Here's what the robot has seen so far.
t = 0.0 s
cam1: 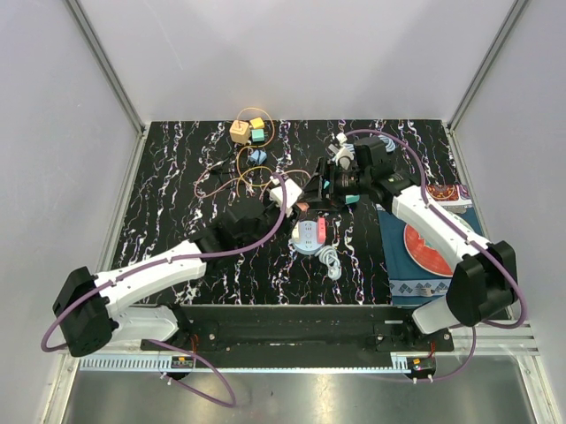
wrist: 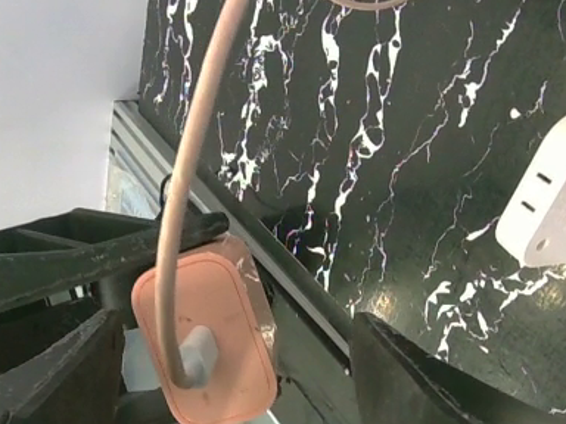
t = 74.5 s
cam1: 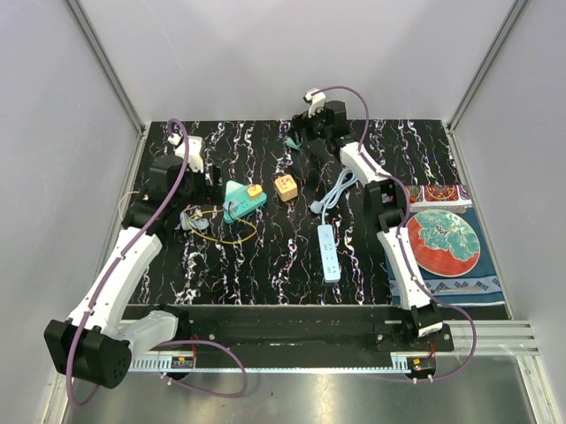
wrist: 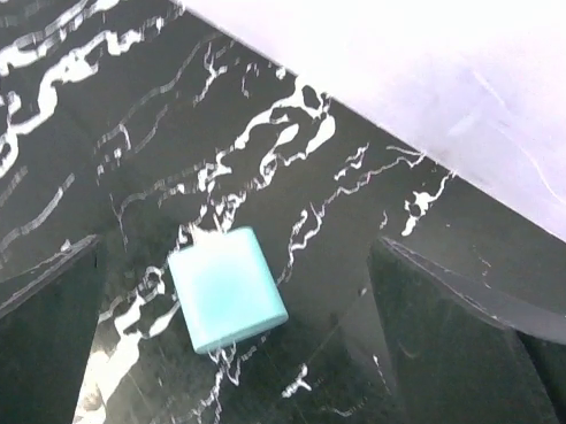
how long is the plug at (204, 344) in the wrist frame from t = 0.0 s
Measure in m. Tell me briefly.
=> Around 0.014 m, longest side.
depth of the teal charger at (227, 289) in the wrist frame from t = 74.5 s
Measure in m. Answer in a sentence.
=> I'd estimate 0.193 m.
